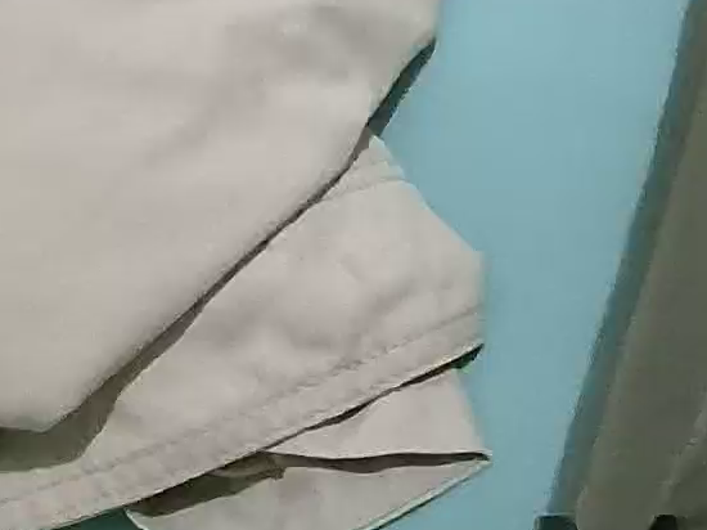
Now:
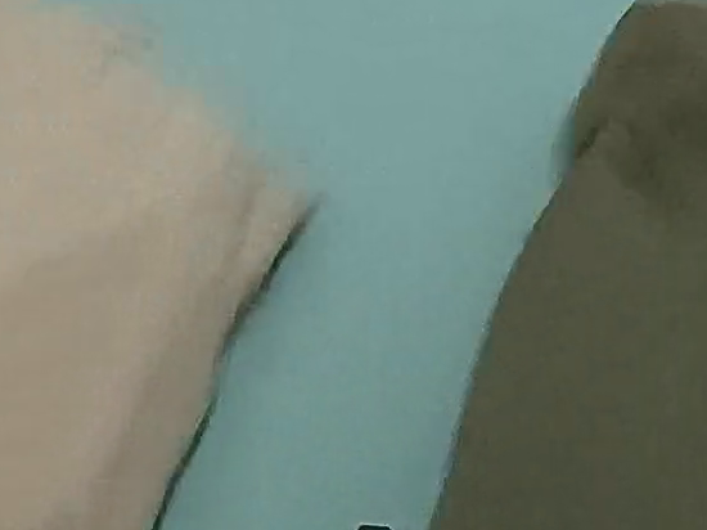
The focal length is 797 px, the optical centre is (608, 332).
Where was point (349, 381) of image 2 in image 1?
out of view
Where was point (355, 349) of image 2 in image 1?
out of view
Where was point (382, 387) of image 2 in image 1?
out of view
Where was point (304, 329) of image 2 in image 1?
out of view
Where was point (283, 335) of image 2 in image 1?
out of view
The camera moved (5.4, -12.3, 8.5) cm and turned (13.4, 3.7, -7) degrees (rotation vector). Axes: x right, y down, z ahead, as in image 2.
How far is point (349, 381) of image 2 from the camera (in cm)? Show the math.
In image 1: out of view, so can't triangulate
Estimated depth ≈ 20.2 cm
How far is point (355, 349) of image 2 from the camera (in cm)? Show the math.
In image 1: out of view, so can't triangulate
Estimated depth ≈ 20.8 cm
